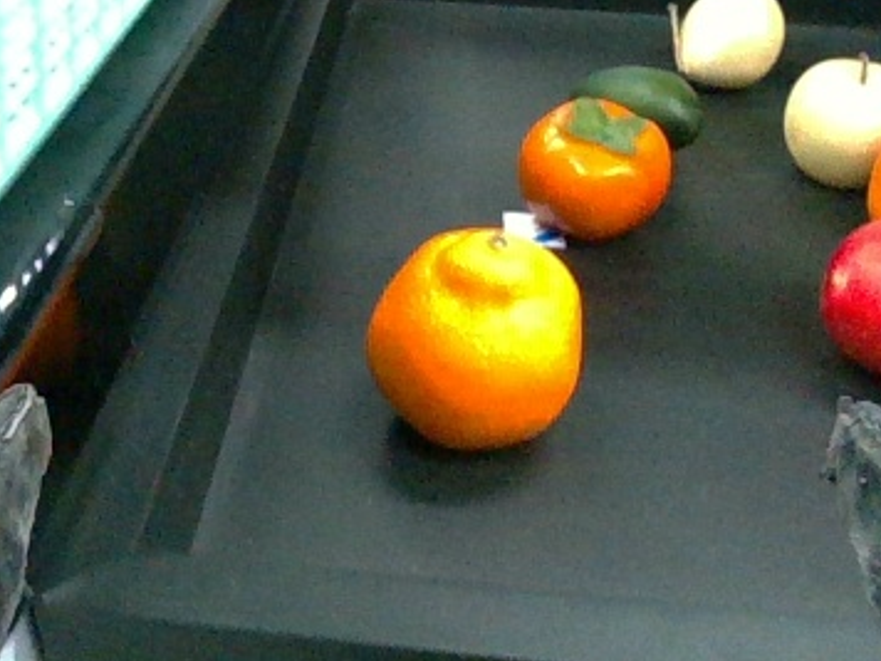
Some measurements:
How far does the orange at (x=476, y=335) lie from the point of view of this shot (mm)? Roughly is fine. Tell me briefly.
The orange at (x=476, y=335) is at a depth of 418 mm.

